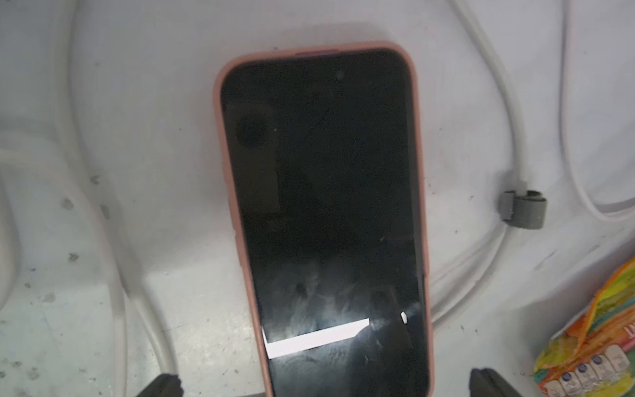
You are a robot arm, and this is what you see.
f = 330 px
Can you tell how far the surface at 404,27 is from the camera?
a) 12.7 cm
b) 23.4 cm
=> a)
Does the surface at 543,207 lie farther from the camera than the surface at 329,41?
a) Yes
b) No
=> a)
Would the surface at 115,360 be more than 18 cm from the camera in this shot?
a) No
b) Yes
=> a)
